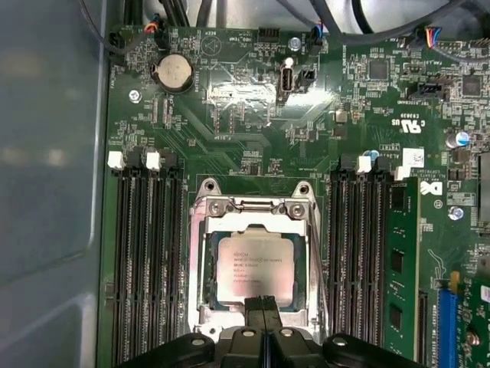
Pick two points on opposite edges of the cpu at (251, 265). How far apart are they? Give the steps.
Real size: about 4.4 cm
Edges: (217, 263), (294, 268)
Size in pixels = sqrt((294 - 217)^2 + (268 - 263)^2) = 77 px
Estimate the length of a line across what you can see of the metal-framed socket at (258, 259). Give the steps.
Real size: about 7.6 cm
Edges: (189, 258), (320, 261)
Size in pixels = sqrt((320 - 189)^2 + (261 - 258)^2) = 131 px
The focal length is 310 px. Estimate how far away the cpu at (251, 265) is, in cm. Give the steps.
Distance = focal length * real size / size in pixels = 310 * 4.4 / 77 = 17.7 cm
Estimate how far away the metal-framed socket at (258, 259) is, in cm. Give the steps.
Distance = focal length * real size / size in pixels = 310 * 7.6 / 131 = 18.0 cm
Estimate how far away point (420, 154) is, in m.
0.18
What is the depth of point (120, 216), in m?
0.18
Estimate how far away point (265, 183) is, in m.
0.18
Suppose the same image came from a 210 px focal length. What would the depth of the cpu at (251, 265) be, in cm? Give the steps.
Distance = focal length * real size / size in pixels = 210 * 4.4 / 77 = 12.0 cm
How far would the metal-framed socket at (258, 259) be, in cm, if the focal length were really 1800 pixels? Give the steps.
Distance = focal length * real size / size in pixels = 1800 * 7.6 / 131 = 104.4 cm
